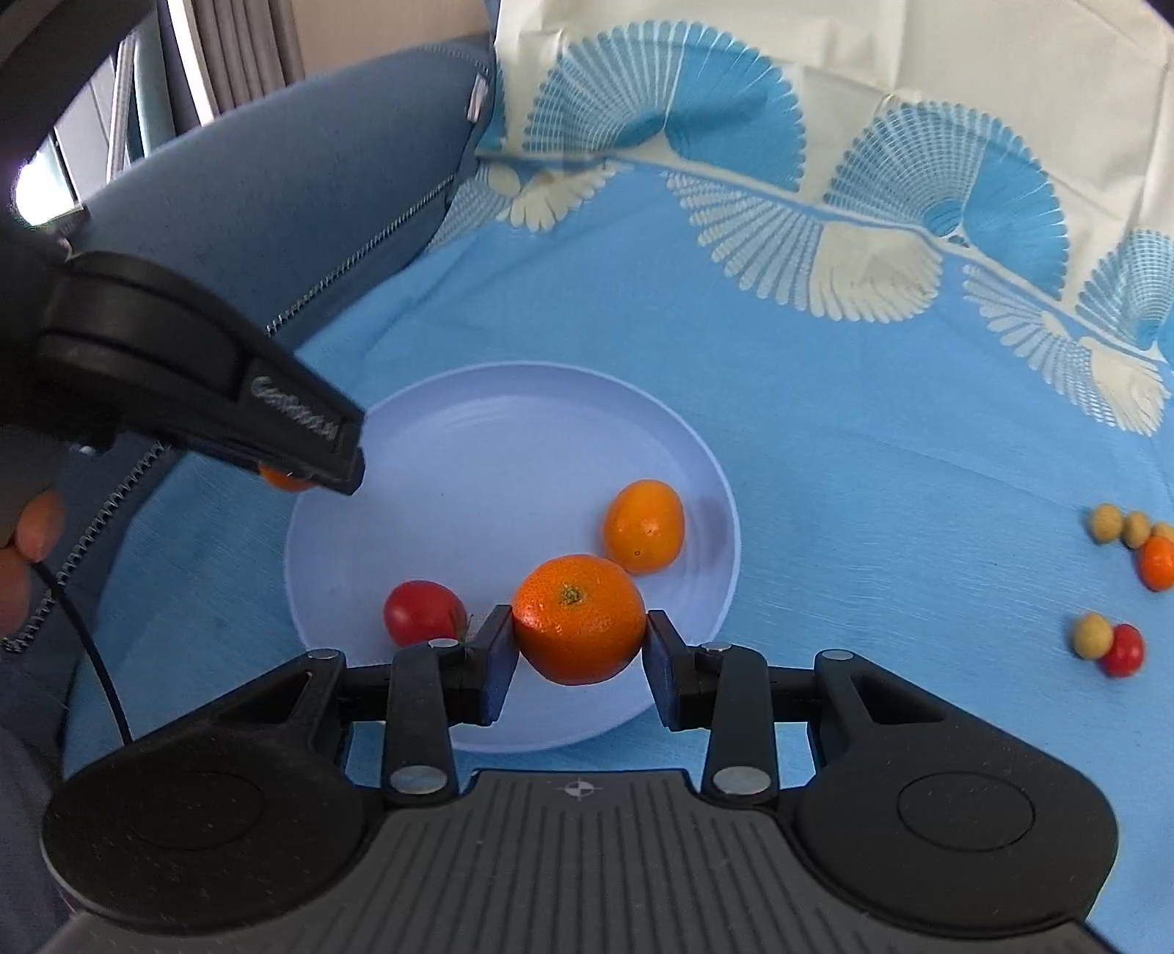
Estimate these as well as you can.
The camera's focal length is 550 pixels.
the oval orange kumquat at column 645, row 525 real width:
3.4cm.
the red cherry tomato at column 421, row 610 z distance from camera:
19.6cm.
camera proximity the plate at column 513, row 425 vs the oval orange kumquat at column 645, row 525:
The oval orange kumquat.
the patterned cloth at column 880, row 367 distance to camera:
31.8cm.
